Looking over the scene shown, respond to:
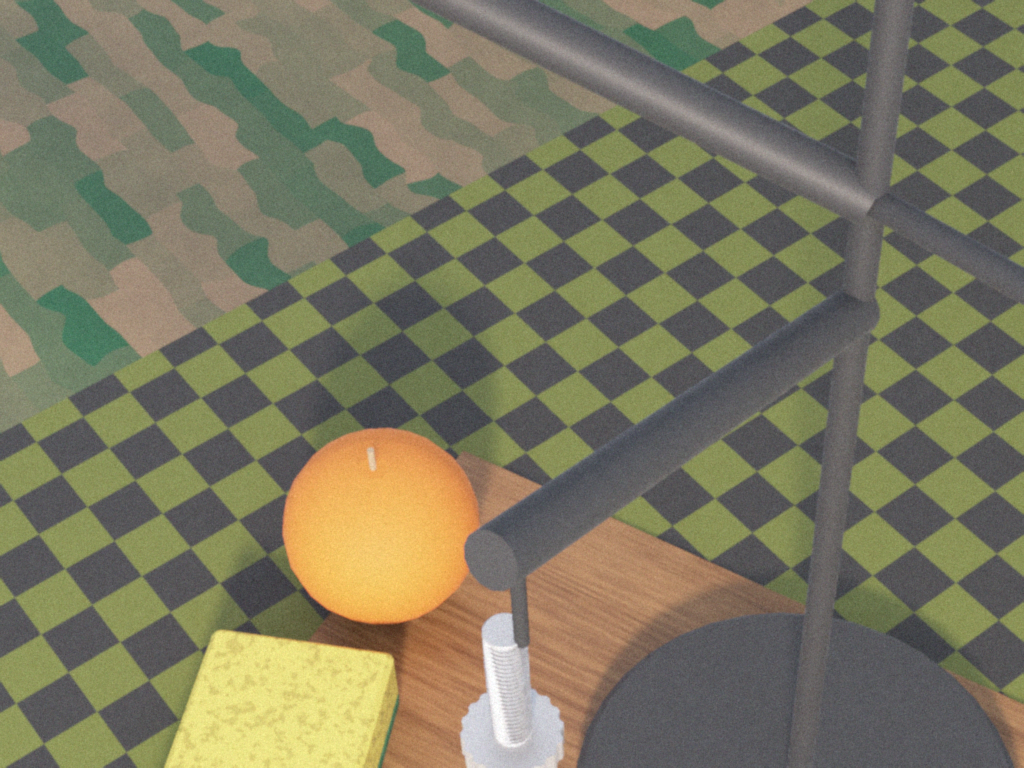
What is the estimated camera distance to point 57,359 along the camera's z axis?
1.799 m

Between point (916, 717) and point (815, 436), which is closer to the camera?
point (916, 717)

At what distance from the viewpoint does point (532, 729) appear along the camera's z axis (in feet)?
1.496

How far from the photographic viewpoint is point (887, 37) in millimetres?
442

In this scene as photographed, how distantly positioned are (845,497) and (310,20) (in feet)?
5.392

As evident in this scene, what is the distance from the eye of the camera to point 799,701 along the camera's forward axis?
644 millimetres

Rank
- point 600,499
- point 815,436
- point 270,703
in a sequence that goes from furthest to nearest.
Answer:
point 815,436 > point 270,703 > point 600,499

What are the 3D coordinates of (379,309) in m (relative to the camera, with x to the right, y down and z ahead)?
(-0.059, -0.033, 0.880)

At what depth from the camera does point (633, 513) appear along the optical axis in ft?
2.613

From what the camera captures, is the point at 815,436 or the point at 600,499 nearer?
the point at 600,499

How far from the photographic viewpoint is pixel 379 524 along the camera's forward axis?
0.716m

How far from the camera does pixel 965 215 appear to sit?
0.905m

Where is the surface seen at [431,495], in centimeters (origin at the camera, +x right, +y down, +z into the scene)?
(-3.0, 4.1, 72.4)

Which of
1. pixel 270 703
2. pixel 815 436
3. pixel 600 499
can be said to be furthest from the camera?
pixel 815 436

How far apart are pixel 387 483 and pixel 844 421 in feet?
0.755

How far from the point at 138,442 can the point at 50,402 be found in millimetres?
965

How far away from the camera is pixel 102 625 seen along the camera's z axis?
770 millimetres

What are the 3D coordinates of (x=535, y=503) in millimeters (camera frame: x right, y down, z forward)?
(5, 24, 402)

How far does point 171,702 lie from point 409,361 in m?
0.192

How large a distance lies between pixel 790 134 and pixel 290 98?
1.602m

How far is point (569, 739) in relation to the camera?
0.725 meters

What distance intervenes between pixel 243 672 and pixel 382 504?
3.10 inches
